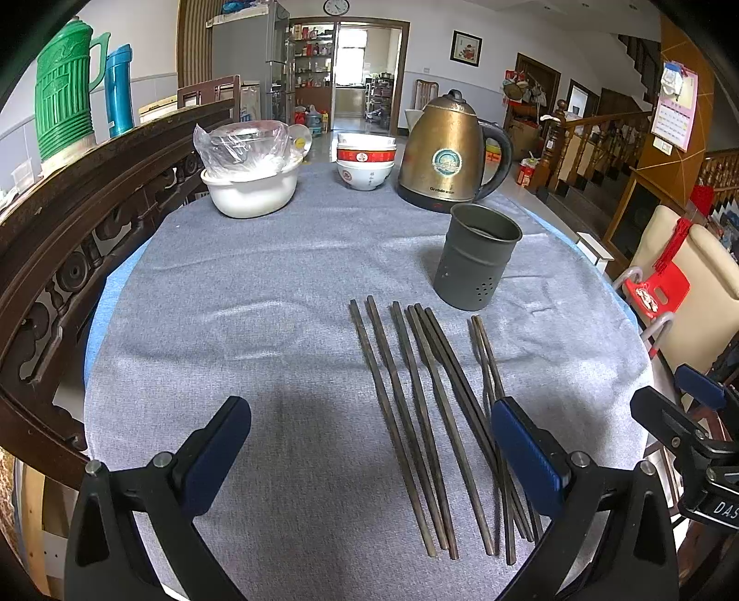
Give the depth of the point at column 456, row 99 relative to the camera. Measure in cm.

36.5 centimeters.

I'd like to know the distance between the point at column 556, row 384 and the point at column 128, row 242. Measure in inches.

25.6 inches.

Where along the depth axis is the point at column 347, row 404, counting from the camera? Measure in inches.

8.7 inches.

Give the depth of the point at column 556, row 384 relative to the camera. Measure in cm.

23.9 centimeters.

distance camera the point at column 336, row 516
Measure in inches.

6.2 inches.

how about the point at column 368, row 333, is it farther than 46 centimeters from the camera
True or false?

False.

